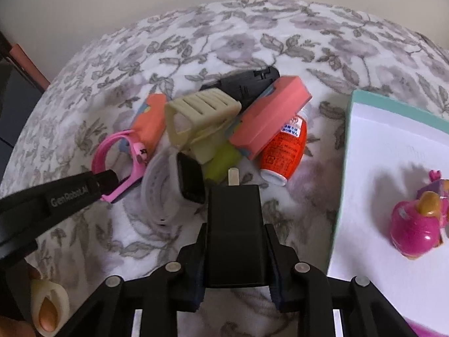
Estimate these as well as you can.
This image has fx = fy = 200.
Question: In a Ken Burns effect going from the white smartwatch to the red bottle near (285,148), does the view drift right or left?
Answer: right

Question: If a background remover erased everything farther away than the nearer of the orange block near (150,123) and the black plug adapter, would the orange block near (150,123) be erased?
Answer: yes

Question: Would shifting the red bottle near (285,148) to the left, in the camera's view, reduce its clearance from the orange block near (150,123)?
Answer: yes

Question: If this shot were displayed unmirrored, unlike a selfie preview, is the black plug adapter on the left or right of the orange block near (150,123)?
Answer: right

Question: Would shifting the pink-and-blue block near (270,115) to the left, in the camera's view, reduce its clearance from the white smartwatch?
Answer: yes

